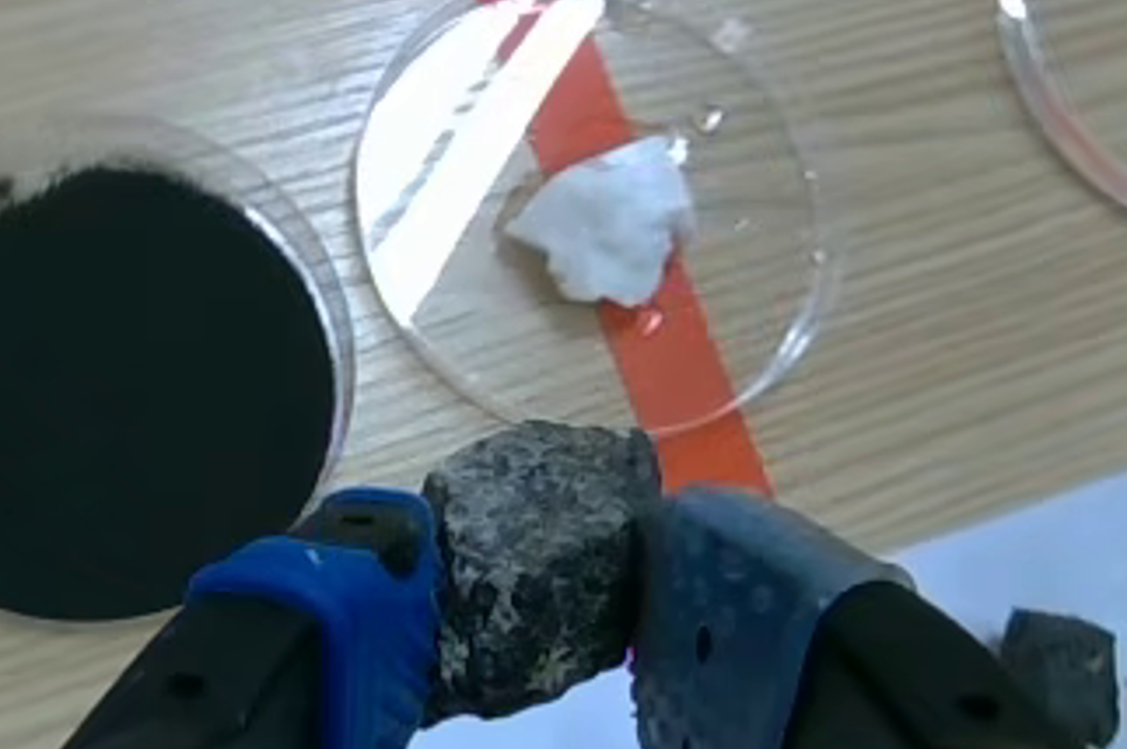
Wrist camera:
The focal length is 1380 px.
Let me know the length of the grey mineral chunk at (537, 505). I need it in centimeters. Round it. Leave out the unit.
Answer: 3
Hey, how wide's the grey mineral chunk at (537, 505) (centimeters)? Round it. Leave out the unit.
Answer: 2
What's the distance to the grey mineral chunk at (537, 505) from the camera position (centimeters)? Round it. Leave out the unit.
Answer: 15
